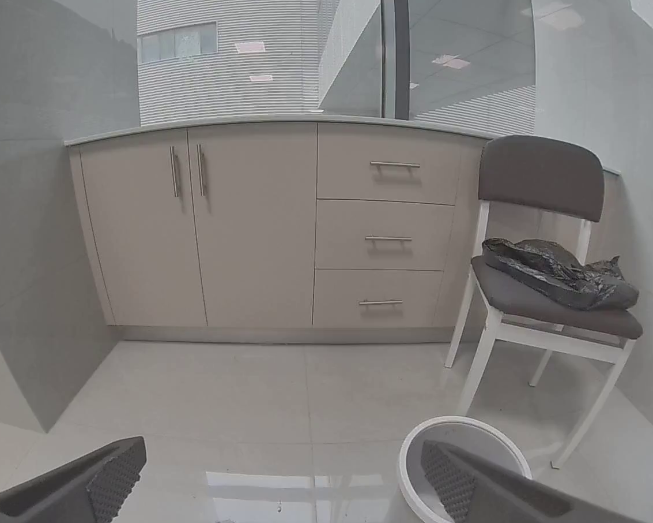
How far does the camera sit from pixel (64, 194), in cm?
69.7 centimetres
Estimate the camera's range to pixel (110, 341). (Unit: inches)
37.0 inches
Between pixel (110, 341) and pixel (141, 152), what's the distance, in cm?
72.9 centimetres
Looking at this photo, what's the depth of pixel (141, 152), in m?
0.758 metres
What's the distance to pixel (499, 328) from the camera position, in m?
0.588 metres
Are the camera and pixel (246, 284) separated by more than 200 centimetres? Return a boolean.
false
